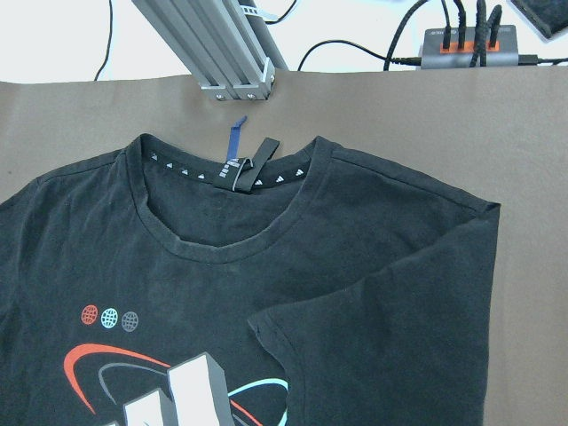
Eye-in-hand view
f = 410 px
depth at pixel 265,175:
37 centimeters
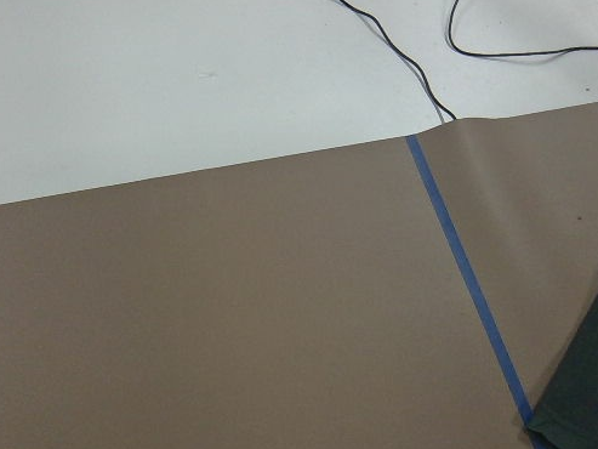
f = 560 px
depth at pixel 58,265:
43 centimeters
